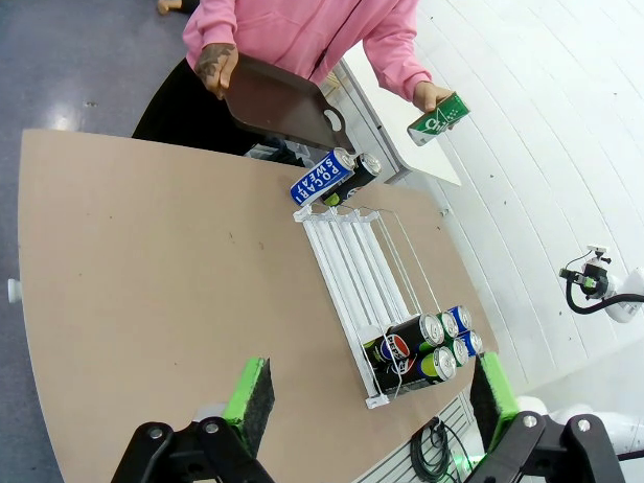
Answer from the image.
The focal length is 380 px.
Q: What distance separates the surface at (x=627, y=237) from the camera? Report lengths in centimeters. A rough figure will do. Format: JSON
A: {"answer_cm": 140}
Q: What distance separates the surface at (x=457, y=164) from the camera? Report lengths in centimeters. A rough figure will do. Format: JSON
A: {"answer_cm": 209}
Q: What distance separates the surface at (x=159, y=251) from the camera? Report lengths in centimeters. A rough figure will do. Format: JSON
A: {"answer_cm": 48}
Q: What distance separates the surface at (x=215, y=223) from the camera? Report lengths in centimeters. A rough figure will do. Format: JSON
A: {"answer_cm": 57}
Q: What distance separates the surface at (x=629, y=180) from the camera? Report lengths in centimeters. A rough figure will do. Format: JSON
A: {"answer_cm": 140}
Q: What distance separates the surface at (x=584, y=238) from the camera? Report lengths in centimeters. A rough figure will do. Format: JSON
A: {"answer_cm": 155}
